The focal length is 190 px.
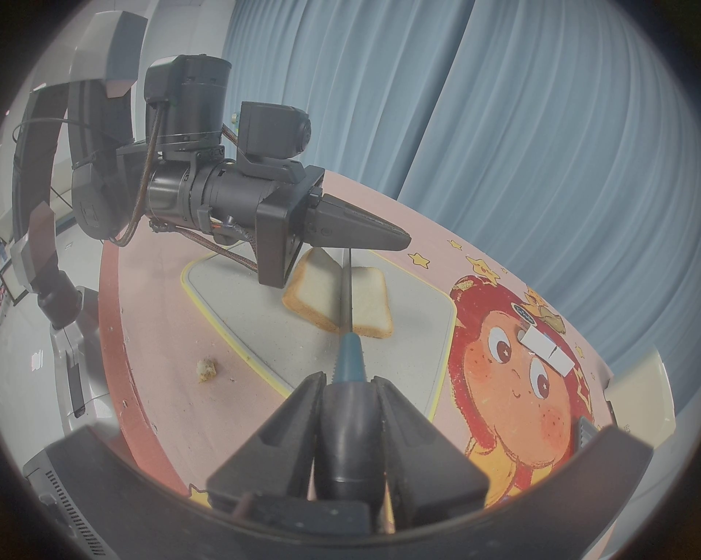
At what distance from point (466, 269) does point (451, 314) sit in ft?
0.478

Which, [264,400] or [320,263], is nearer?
[264,400]

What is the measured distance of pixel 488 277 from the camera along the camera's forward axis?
1.029ft

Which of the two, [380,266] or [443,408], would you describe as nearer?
[443,408]

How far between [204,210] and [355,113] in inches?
47.32

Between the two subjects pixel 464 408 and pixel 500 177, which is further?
pixel 500 177

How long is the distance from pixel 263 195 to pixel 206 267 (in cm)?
12.4

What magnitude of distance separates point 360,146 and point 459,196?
611mm

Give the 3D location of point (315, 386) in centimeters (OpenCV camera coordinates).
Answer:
(-1.5, 4.5, 7.3)

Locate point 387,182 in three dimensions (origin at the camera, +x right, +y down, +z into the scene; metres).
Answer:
(0.191, -0.522, 0.926)

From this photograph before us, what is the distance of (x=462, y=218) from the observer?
0.845 metres

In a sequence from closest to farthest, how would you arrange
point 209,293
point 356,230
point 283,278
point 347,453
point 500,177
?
point 347,453 → point 283,278 → point 356,230 → point 209,293 → point 500,177

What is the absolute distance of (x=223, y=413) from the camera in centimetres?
9.0

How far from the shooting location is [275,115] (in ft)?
0.244

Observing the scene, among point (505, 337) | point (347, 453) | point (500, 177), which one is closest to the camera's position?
point (347, 453)

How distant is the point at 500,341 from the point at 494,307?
71 millimetres

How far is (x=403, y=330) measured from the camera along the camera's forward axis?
172mm

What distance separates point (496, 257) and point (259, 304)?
1007mm

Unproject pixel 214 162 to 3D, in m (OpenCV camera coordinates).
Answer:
(-0.092, -0.079, 0.097)

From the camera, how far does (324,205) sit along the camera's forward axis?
11.8cm

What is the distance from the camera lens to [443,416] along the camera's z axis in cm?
12.1

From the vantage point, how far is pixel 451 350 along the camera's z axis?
171 millimetres

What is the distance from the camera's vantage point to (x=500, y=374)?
0.524 ft
